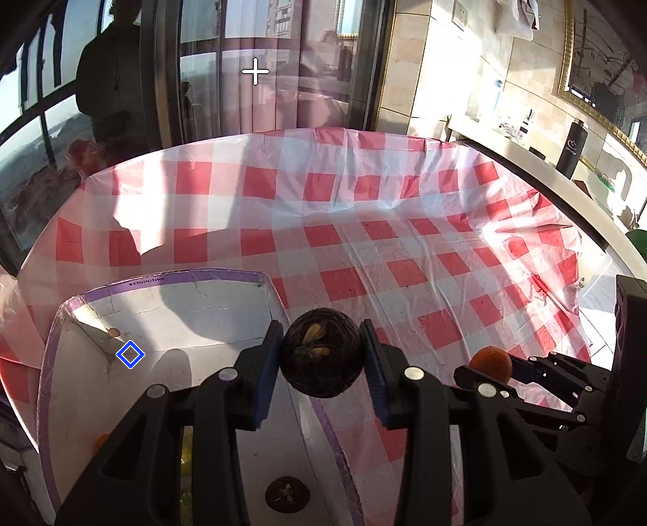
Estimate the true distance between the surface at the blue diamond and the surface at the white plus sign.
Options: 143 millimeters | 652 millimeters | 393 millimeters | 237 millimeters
652 millimeters

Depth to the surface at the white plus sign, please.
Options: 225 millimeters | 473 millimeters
473 millimeters

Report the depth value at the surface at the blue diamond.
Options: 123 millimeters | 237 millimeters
237 millimeters

